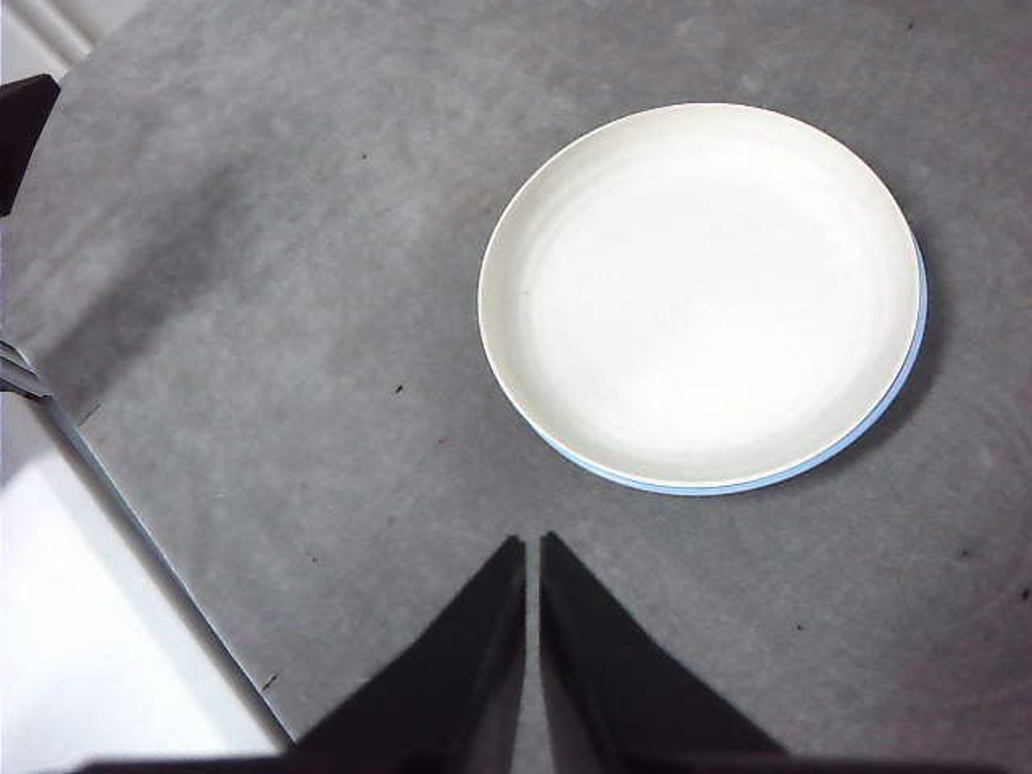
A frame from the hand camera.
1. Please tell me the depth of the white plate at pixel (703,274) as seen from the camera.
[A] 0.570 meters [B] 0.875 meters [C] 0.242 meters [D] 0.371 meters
D
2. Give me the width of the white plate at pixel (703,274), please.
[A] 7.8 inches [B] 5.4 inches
A
